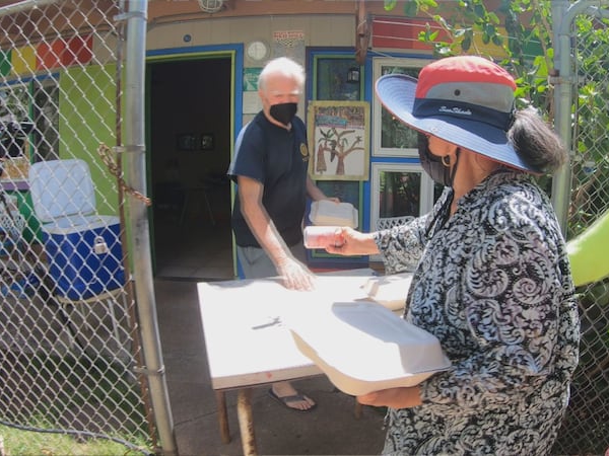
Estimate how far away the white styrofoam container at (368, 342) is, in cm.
118.7
